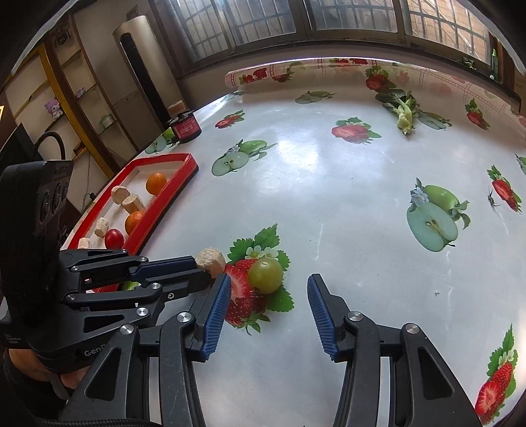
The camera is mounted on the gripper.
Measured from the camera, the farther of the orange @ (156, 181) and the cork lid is the cork lid.
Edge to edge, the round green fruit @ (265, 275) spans 2.5 cm.
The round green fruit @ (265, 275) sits 14.1 cm from the camera.
